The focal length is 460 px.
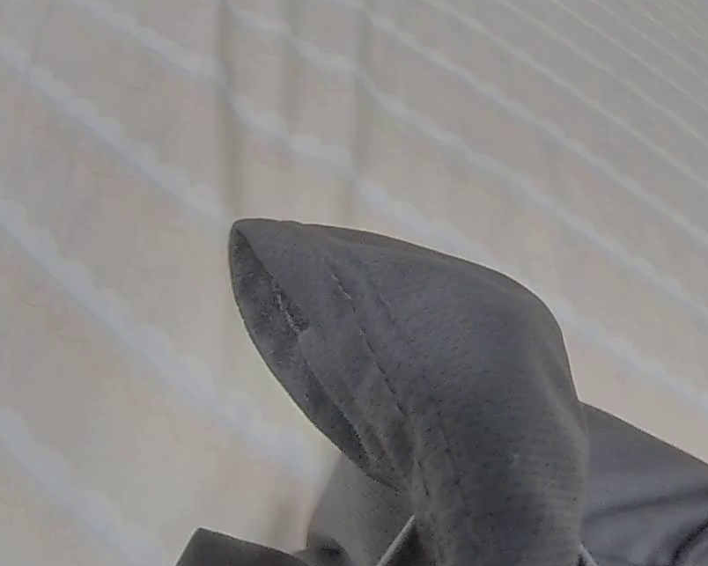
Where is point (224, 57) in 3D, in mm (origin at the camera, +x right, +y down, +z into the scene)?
(-97, -156, 309)

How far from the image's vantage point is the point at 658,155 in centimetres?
35.9

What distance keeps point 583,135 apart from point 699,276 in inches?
6.30

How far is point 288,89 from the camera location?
307 mm

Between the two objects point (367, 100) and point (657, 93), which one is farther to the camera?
point (657, 93)

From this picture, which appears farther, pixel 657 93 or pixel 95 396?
pixel 657 93

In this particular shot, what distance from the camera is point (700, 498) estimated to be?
0.199 m

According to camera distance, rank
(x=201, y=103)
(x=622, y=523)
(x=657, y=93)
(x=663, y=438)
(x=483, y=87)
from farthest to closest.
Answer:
(x=657, y=93), (x=483, y=87), (x=201, y=103), (x=663, y=438), (x=622, y=523)

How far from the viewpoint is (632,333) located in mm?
272

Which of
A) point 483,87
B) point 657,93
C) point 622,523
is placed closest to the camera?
point 622,523

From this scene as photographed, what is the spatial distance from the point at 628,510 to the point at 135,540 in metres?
0.242

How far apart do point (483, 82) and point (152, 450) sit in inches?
13.62

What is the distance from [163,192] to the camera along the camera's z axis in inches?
10.30

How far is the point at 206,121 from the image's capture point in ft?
0.932

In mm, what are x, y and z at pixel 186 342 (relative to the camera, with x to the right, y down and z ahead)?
(-84, 29, 230)

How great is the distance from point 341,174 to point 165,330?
13.6 centimetres

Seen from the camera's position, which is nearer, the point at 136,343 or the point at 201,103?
the point at 136,343

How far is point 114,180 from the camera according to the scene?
0.854 feet

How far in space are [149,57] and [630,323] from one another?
38.5cm

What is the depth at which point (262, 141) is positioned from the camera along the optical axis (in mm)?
286

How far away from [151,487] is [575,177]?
34.2cm

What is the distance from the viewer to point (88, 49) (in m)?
0.297

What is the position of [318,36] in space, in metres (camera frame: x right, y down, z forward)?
(-0.035, -0.190, 0.337)
